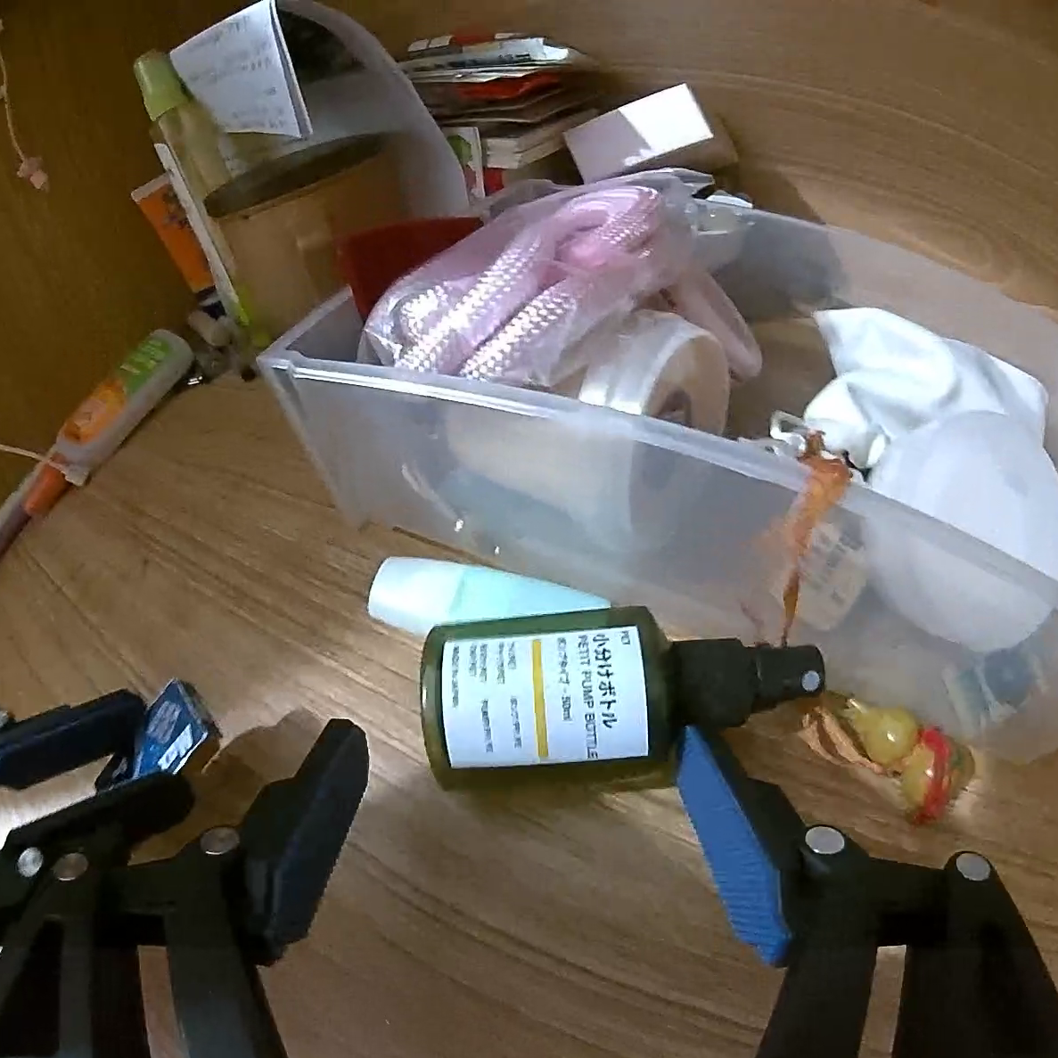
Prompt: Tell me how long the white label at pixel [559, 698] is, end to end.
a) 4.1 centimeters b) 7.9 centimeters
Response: a

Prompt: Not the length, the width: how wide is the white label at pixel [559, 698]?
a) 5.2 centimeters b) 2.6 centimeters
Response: b

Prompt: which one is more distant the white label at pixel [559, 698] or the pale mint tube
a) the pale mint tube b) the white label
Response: a

